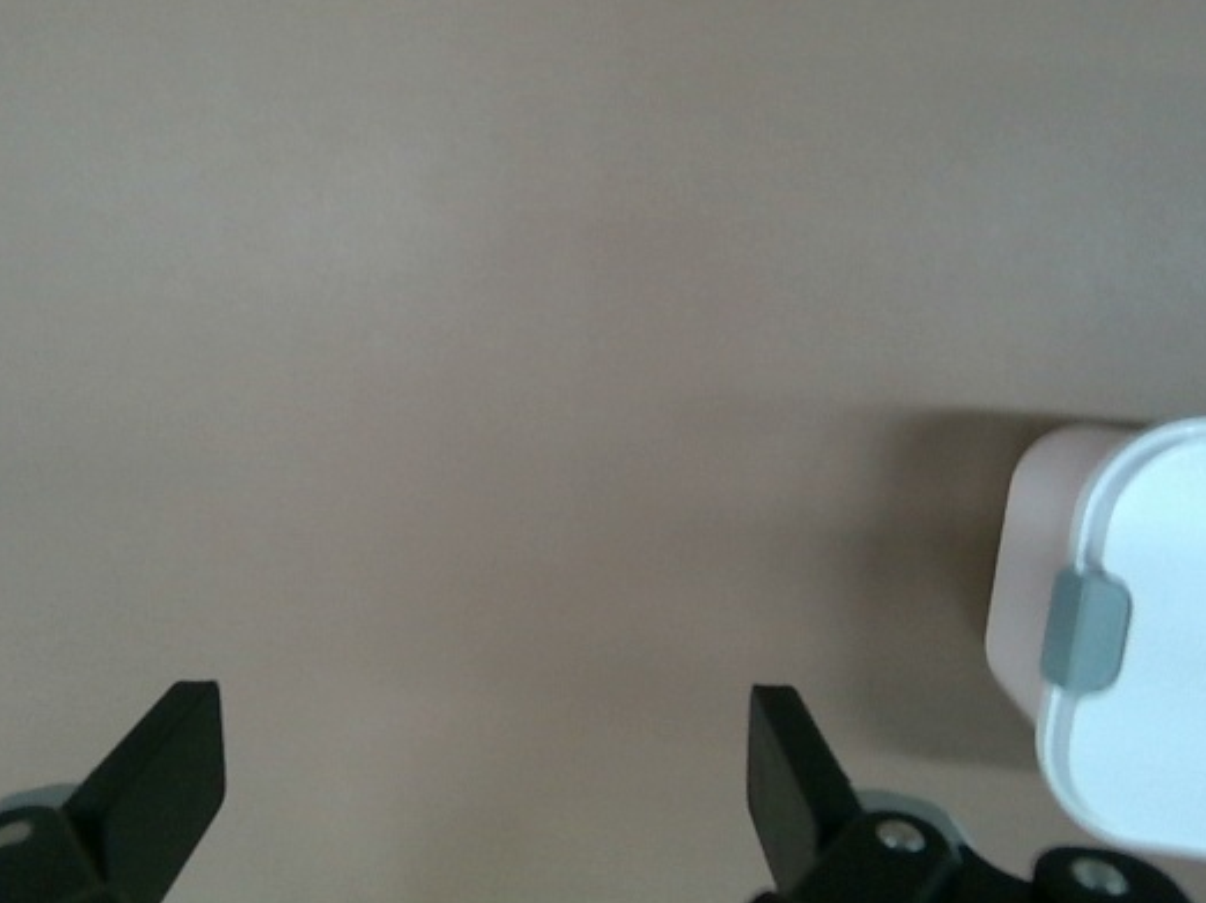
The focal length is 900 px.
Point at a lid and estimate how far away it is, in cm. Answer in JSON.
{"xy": [1158, 663], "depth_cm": 47.4}
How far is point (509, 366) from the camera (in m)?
0.626
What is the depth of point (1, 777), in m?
0.682
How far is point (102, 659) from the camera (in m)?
0.667
